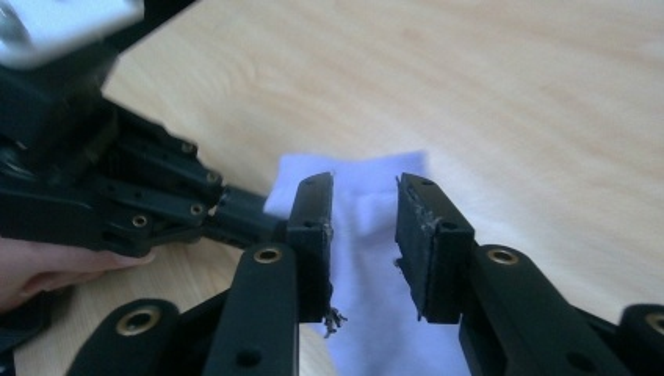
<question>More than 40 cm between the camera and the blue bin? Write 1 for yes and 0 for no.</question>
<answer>blue bin not found</answer>
